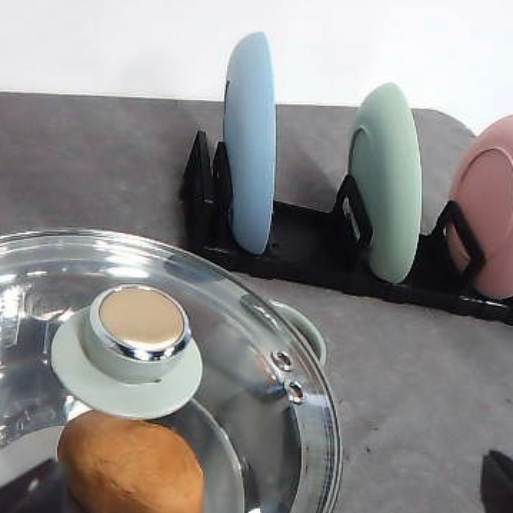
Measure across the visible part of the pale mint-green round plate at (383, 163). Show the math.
True size ~ 19.3 cm
Opposite edges: (376, 89), (395, 282)
Size in the image = sqrt((395 - 376)**2 + (282 - 89)**2) = 194 px
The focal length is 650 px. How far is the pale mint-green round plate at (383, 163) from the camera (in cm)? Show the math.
Distance = focal length * true size / size in the image = 650 * 19.3 / 194 = 64.7 cm
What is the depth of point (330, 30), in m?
0.90
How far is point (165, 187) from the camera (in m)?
0.71
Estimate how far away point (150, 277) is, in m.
0.41
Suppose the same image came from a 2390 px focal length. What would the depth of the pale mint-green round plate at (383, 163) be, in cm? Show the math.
Distance = focal length * true size / size in the image = 2390 * 19.3 / 194 = 237.8 cm
